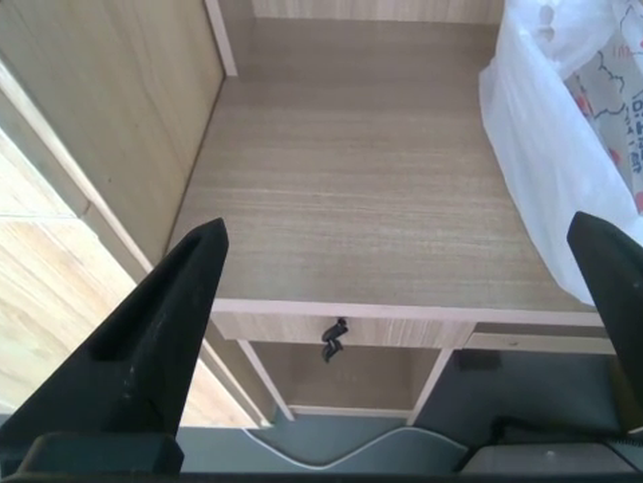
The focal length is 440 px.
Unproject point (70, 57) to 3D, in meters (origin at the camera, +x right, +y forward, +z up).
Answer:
(-0.159, 0.294, 0.117)

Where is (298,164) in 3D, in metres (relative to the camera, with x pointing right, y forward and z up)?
(-0.025, 0.494, 0.085)

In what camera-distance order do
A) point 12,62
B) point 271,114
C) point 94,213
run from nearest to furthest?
point 12,62, point 94,213, point 271,114

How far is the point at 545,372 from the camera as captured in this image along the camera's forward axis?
3.332 feet

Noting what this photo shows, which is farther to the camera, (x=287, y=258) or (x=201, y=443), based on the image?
(x=201, y=443)

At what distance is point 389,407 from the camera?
0.912m

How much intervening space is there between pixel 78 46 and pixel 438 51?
466 mm

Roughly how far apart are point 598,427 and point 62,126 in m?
1.133

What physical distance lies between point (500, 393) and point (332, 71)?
815mm

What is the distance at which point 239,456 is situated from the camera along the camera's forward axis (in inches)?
38.01

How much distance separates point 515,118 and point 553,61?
141 mm

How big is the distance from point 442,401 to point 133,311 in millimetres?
1018

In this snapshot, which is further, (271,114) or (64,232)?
(271,114)

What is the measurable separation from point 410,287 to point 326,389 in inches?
23.73

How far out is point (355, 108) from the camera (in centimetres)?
54.7

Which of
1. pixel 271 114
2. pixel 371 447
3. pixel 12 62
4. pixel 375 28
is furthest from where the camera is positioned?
pixel 371 447

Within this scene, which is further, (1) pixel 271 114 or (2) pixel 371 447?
(2) pixel 371 447

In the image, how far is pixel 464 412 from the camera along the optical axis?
0.978 m

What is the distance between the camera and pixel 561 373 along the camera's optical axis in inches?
39.80

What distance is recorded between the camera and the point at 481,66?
0.588 metres

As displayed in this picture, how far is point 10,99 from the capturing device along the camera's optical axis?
0.845 ft

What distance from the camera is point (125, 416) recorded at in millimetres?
78

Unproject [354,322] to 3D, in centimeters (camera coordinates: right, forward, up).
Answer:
(3.5, 45.9, -8.5)
